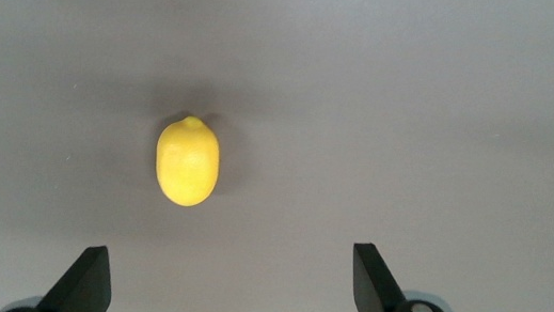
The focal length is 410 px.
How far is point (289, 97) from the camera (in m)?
0.43
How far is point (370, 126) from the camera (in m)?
0.44
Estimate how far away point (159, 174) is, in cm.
40.8
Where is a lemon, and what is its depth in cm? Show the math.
Pixel: (188, 144)
Endpoints: (185, 205), (190, 116)
Apparent size = √((190 − 185)² + (205 − 116)²) = 89 px
Physical size ≈ 9.0 cm
Depth = focal length × physical size ÷ apparent size = 410 × 9.0 ÷ 89 = 41.5 cm
